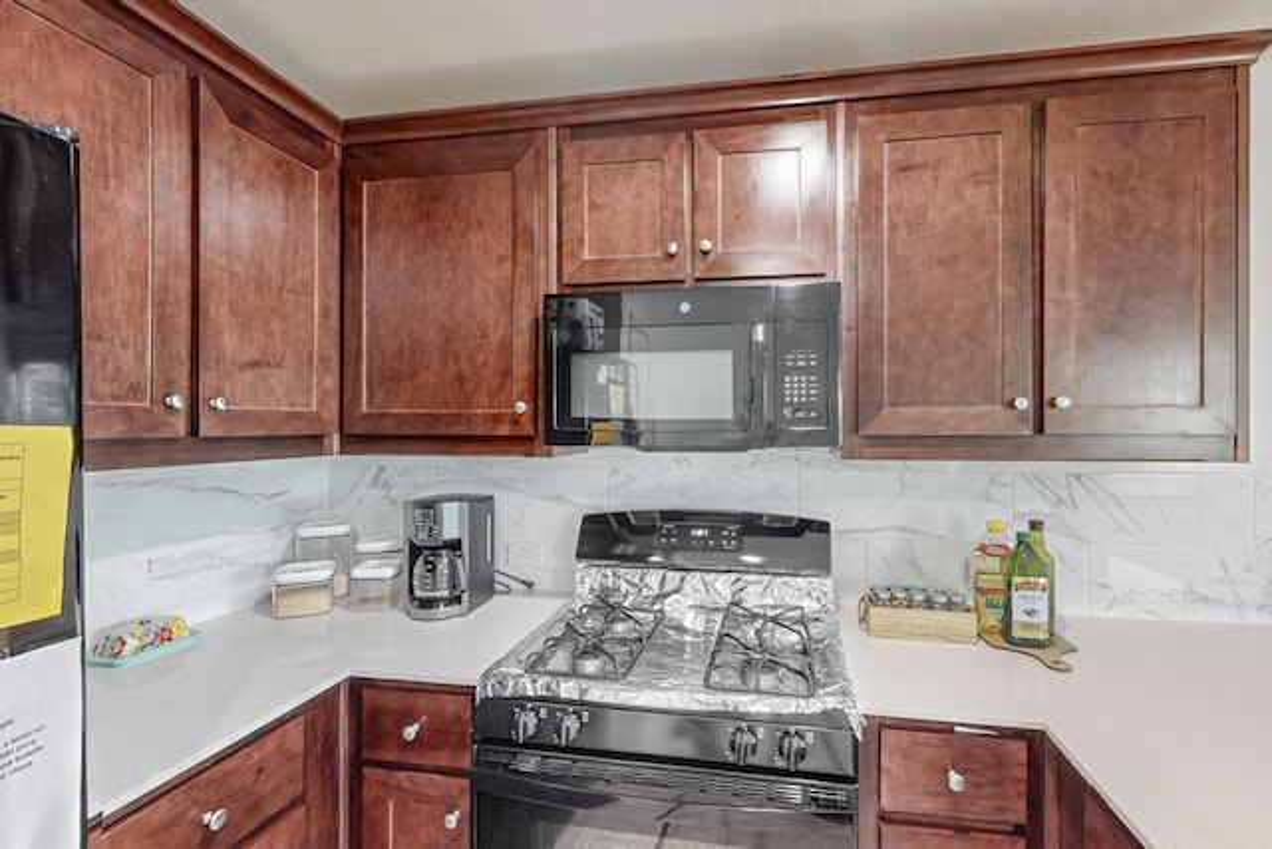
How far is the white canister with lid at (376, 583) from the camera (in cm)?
194.9
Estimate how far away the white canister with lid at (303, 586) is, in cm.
187.9
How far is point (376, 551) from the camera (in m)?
2.026
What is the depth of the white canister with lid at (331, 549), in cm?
208.0
